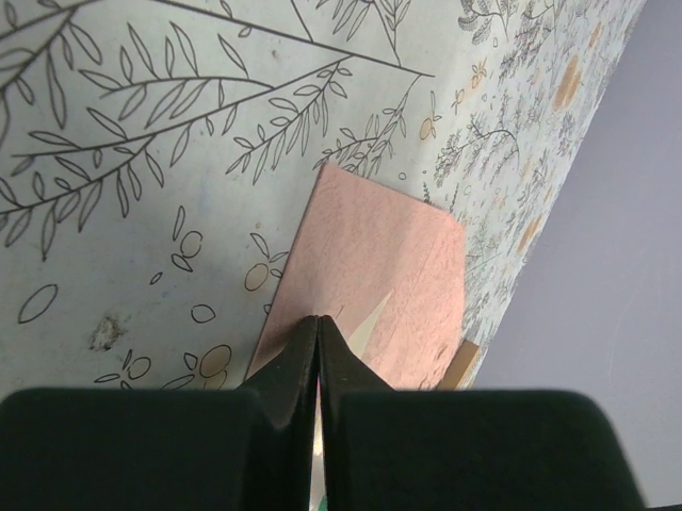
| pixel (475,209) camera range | 26.9 centimetres |
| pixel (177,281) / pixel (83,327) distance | 2.0 centimetres |
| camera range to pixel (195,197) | 8.9 centimetres |
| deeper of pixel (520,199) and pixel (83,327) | Pixel (520,199) |
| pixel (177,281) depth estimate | 9.4 centimetres |
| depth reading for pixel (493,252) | 37.1 centimetres |
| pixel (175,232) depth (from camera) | 8.8 centimetres |
